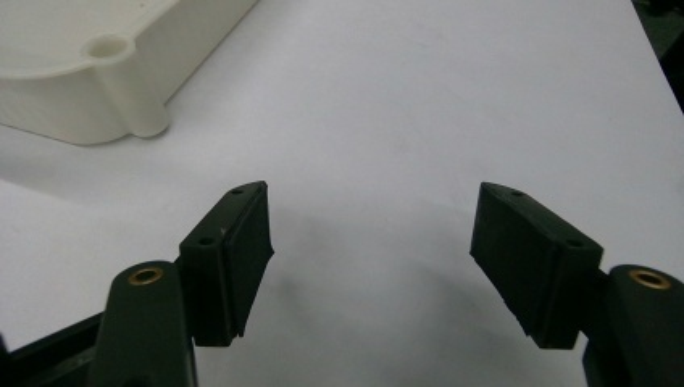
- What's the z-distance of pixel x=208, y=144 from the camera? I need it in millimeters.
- 145 mm or so.
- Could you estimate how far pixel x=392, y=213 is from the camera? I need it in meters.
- 0.129 m.
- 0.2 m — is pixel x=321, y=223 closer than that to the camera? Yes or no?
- yes
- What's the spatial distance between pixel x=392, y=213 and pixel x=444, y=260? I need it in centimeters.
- My estimate is 2.4 cm.
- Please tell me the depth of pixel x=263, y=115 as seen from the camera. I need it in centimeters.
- Looks like 15.6 cm.
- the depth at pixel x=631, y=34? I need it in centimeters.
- 20.5 cm, roughly.
